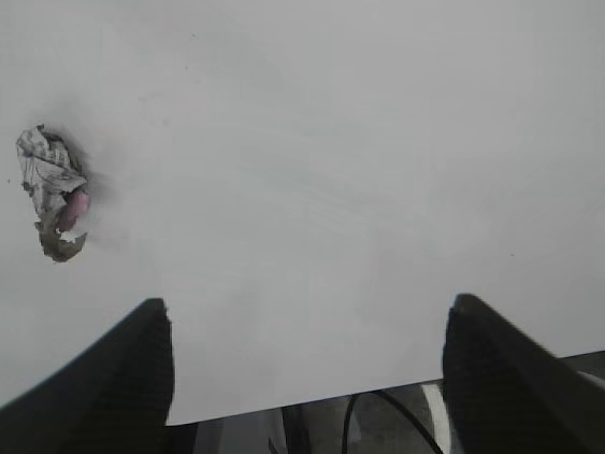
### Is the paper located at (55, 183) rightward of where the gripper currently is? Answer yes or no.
no

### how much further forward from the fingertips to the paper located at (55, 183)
6.1 in

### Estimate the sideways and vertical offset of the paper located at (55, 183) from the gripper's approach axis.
left by 5.0 in, then down by 1.2 in

